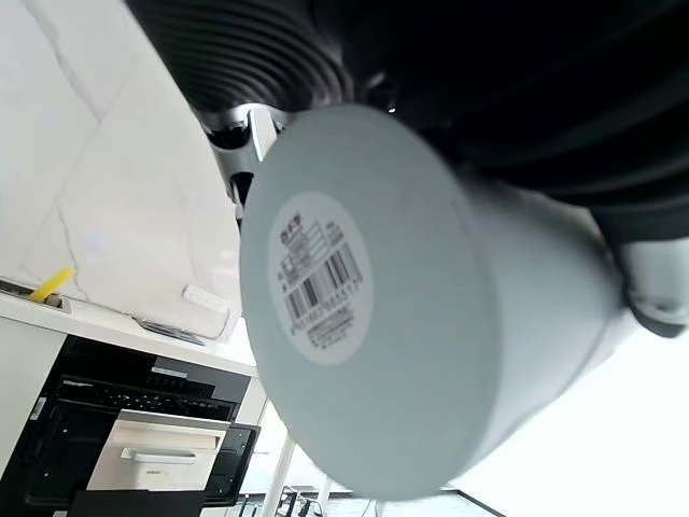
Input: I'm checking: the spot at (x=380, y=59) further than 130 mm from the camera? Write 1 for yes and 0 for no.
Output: 0
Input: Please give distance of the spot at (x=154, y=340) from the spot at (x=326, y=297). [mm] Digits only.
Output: 1081
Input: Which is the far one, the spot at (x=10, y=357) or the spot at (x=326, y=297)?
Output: spot at (x=10, y=357)
